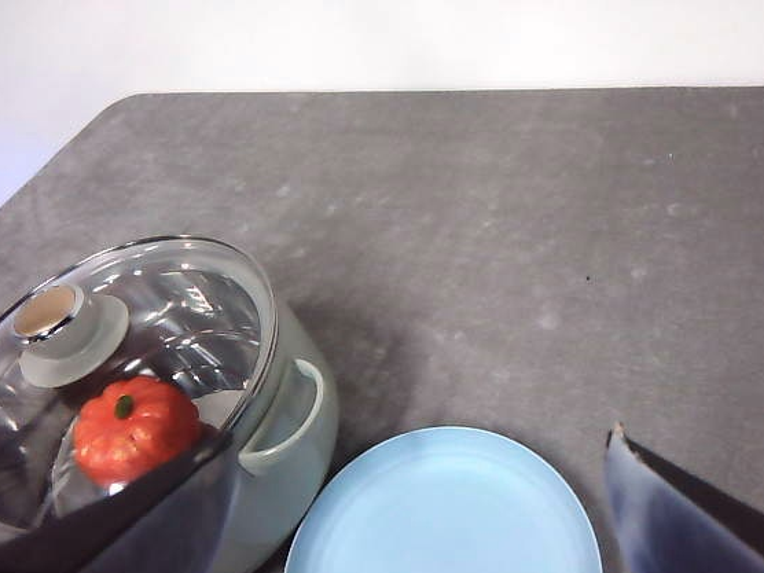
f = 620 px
Prompt: Report the distance the lid lies ahead of the fingertips along the gripper's heading.
Response: 0.331 m

Prompt: Tell me whether the pumpkin sits left of the fingers. (Y/N)
Response: Y

Prompt: What's the move from fingertips to the steamer, per gripper axis?
Response: left: 0.084 m / down: 0.141 m / forward: 0.204 m

Prompt: Give the lateral move that would center the gripper on the knob.
Response: left: 0.198 m

Prompt: How far past the fingertips, in the pointing direction, is the pumpkin?
Response: 0.236 m

